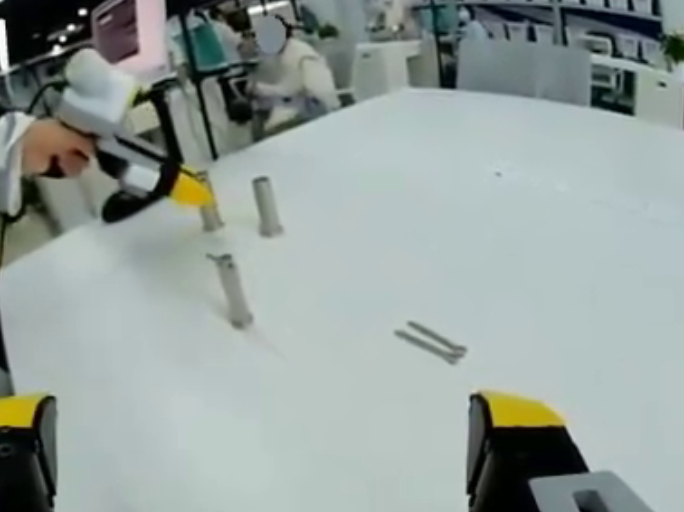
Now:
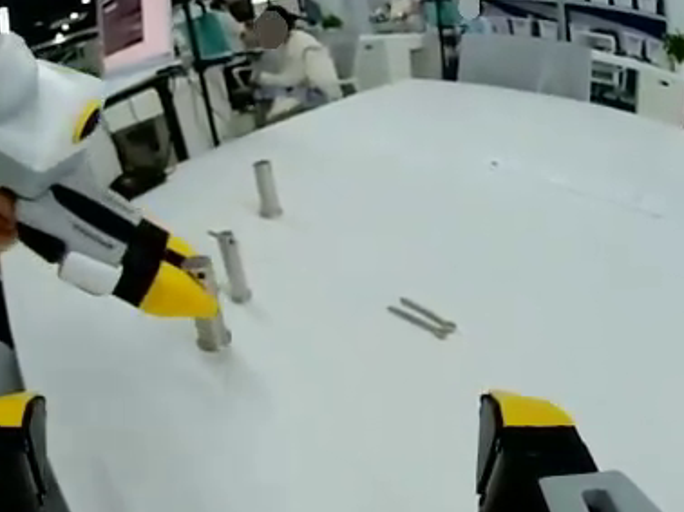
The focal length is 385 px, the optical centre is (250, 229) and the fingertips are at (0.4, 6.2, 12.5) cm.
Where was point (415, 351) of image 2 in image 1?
[424, 377]
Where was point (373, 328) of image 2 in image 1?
[379, 352]
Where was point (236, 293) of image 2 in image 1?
[236, 317]
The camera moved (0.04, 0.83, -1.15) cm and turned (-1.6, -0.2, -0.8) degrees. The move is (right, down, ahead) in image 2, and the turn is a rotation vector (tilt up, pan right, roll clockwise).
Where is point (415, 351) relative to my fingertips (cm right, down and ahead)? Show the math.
In image 1: (424, 377)
Lens distortion: too large to triangulate
Depth ≈ 23.3 cm
Right of the camera ≈ 11.1 cm
Down from the camera ≈ 8.2 cm
Offset = (right, down, depth) - fingertips = (11.1, 8.2, 23.3) - (0.4, 6.2, 12.5) = (10.7, 2.0, 10.8) cm
Would the fingertips close on that exact spot? no
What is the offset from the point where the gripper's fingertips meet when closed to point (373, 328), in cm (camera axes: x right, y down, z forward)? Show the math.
In image 1: (379, 352)
Lens distortion: too large to triangulate
Depth ≈ 26.2 cm
Right of the camera ≈ 8.9 cm
Down from the camera ≈ 7.1 cm
Offset = (right, down, depth) - fingertips = (8.9, 7.1, 26.2) - (0.4, 6.2, 12.5) = (8.5, 0.9, 13.7) cm
Would the fingertips close on that exact spot? no
